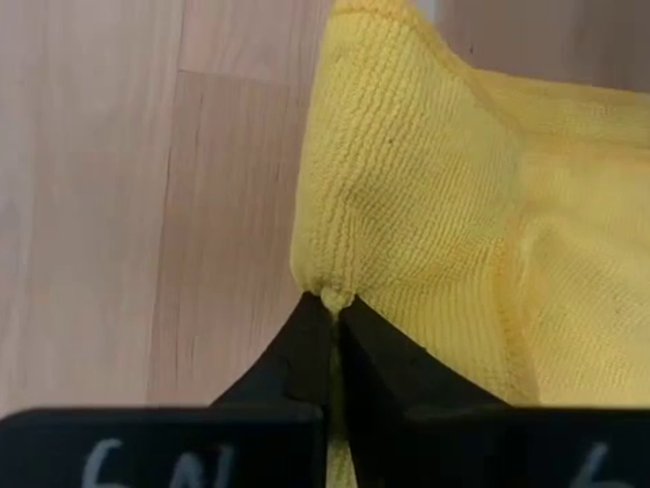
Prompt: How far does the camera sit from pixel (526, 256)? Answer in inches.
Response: approximately 6.4 inches

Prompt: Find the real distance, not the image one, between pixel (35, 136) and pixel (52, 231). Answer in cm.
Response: approximately 3.5 centimetres

